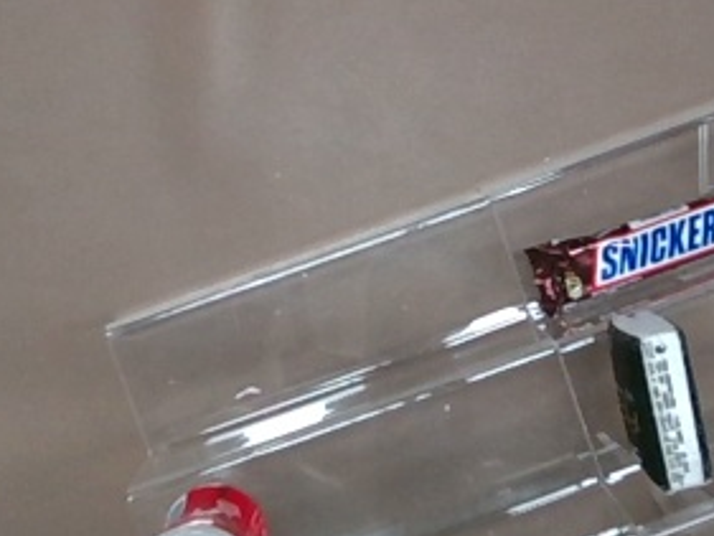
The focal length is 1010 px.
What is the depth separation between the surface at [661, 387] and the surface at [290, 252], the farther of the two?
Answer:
147 millimetres
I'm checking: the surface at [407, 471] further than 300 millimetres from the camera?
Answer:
Yep
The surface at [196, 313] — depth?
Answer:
583 millimetres
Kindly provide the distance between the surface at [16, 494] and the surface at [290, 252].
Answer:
211 millimetres
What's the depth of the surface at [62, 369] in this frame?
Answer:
590 millimetres
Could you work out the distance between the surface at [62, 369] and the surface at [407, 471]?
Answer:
207 millimetres
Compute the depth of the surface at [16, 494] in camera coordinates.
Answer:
598 millimetres
